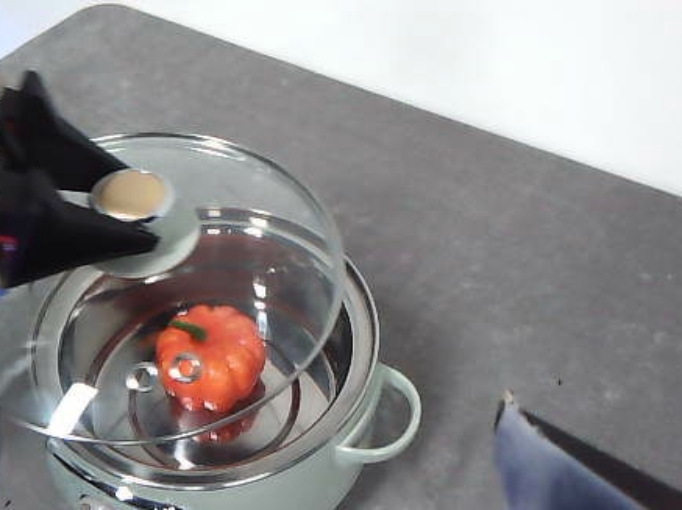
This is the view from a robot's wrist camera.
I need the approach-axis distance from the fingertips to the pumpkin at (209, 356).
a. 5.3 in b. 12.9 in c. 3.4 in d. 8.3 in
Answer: b
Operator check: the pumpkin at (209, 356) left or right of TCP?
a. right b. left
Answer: b
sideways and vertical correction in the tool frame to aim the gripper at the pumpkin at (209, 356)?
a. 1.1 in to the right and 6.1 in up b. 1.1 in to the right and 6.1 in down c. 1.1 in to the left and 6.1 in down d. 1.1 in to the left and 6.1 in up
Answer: c
